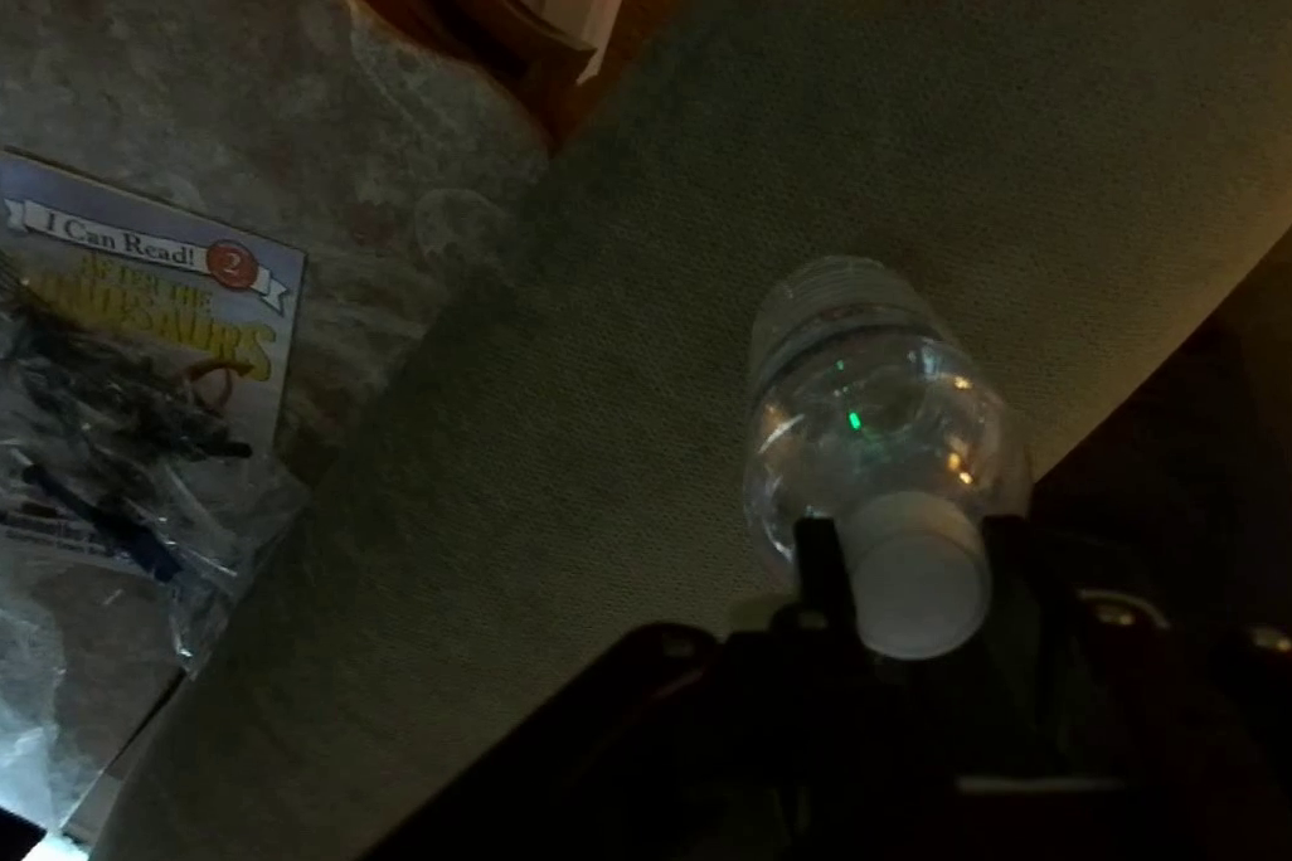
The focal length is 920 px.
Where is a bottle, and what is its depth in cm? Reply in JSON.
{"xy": [885, 444], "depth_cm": 19.5}
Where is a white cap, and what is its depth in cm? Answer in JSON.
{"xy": [913, 543], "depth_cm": 16.1}
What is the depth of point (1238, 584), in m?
0.516
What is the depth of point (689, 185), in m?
0.355
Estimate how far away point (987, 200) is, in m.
0.345
